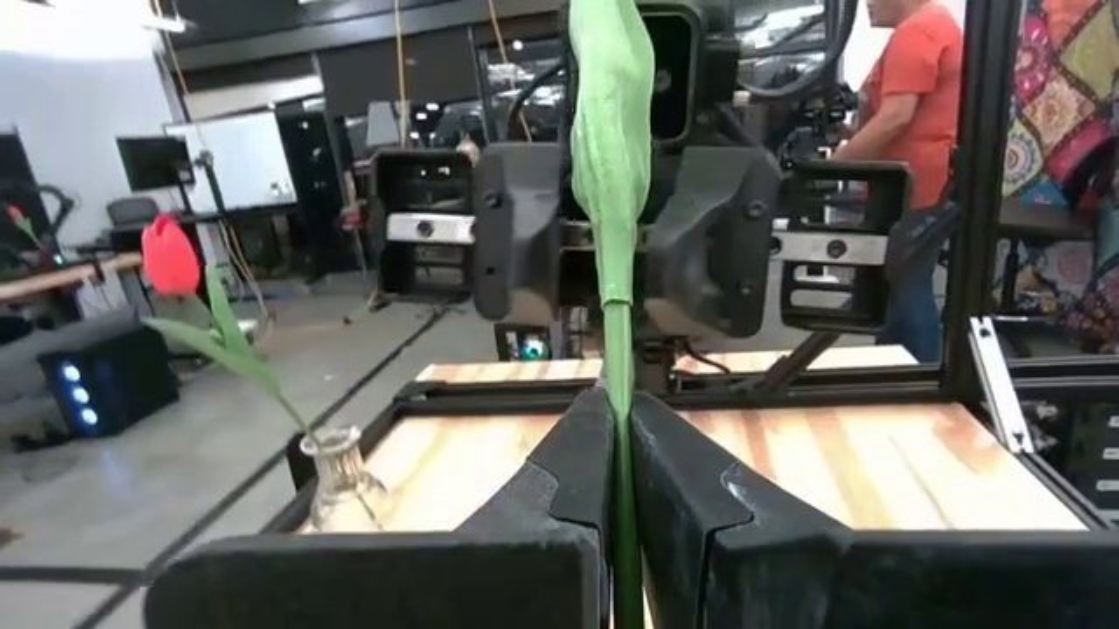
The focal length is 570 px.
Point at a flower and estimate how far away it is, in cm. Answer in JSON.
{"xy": [172, 269], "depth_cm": 36.6}
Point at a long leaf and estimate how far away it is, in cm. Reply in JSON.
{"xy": [196, 338], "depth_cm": 39.0}
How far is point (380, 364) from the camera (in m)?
3.51
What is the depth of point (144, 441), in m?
2.83
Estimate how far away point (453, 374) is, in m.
0.94
